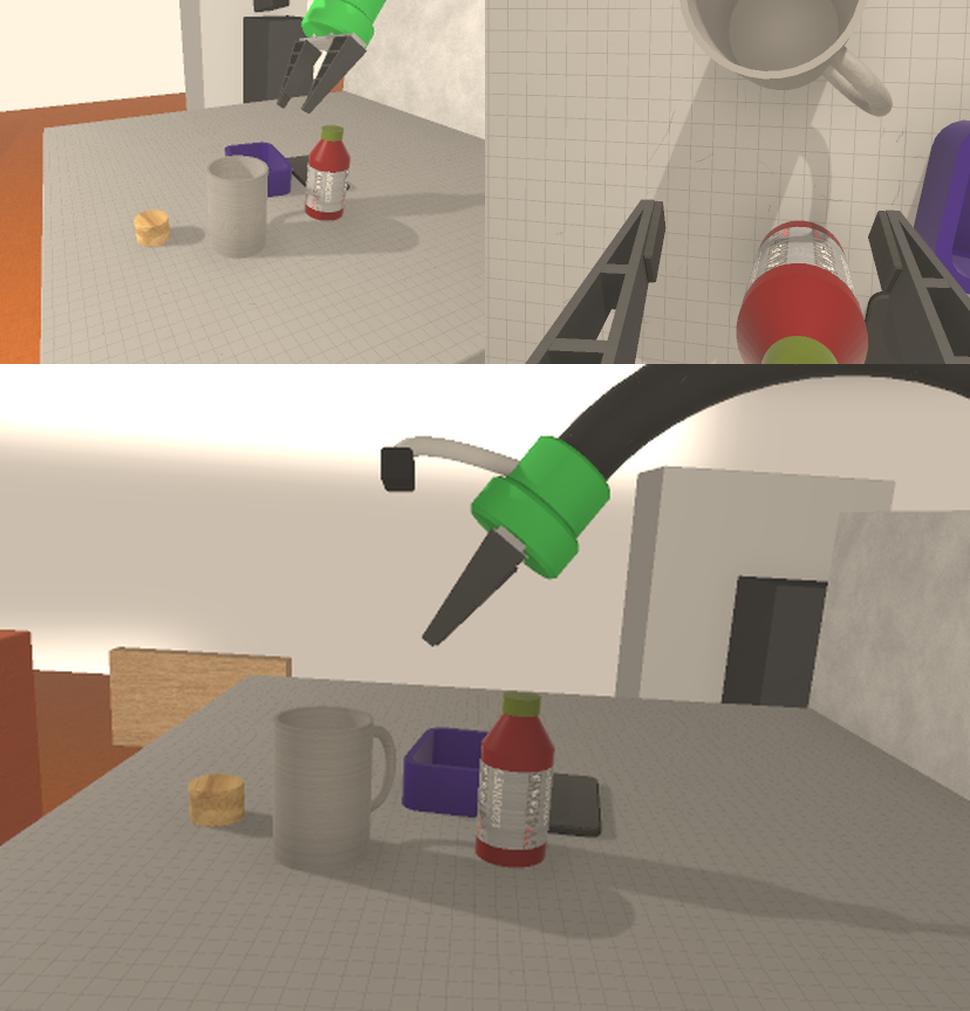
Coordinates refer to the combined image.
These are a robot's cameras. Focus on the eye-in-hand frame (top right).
How far must you still advance to be level with the bottle? I need it in mm. -> around 10 mm
Please check if the fingers are aligned to the bottle within 40 mm. Return a boolean. -> false
